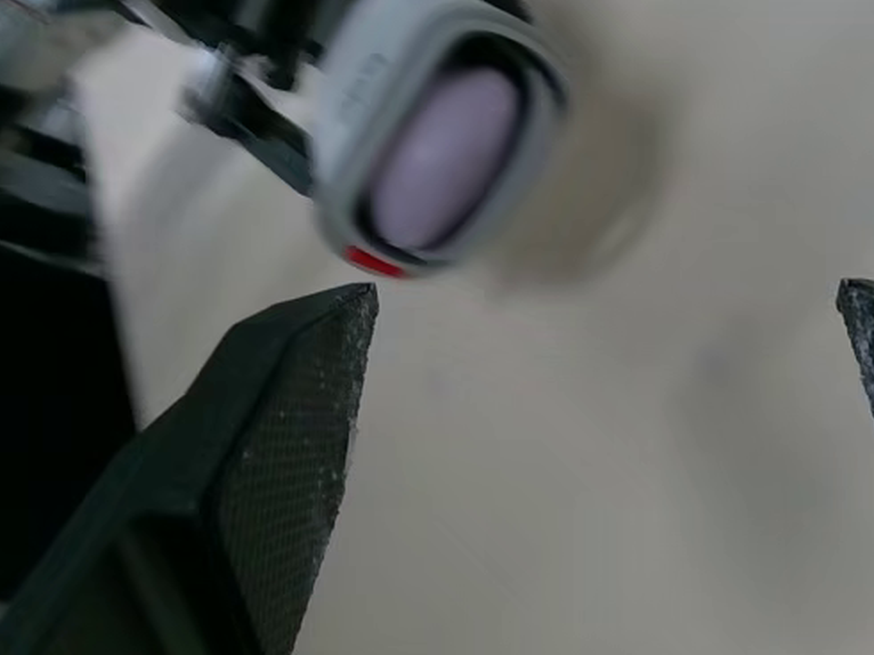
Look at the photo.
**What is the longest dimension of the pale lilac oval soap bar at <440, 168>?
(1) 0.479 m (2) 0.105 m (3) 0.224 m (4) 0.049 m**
4

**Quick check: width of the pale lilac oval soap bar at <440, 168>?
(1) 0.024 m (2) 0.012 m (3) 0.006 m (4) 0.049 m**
1

